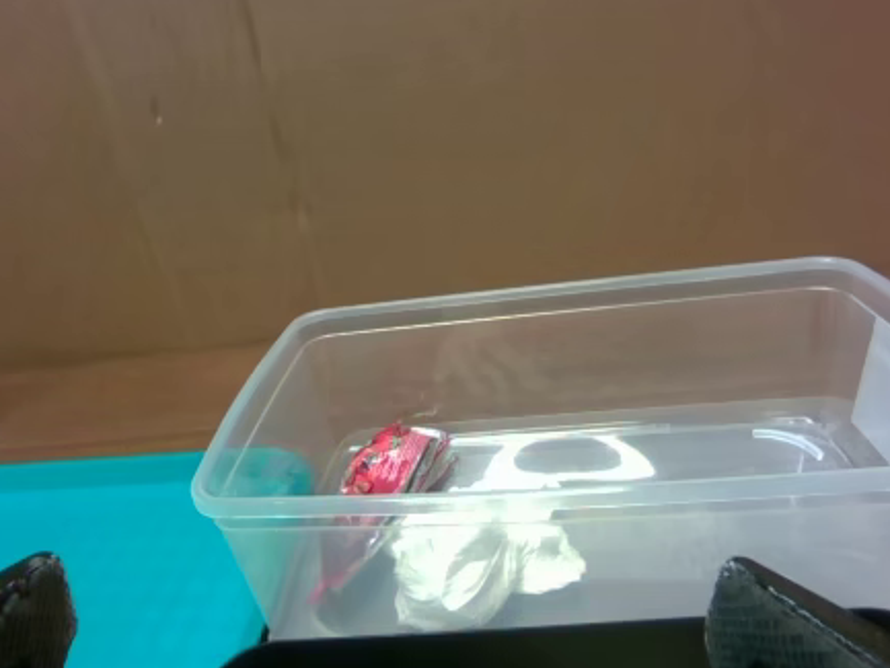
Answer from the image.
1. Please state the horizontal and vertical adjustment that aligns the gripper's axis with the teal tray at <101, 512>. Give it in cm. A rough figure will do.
Move 19 centimetres to the left and 21 centimetres down.
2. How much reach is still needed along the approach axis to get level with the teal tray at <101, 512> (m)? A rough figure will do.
Still 0.28 metres.
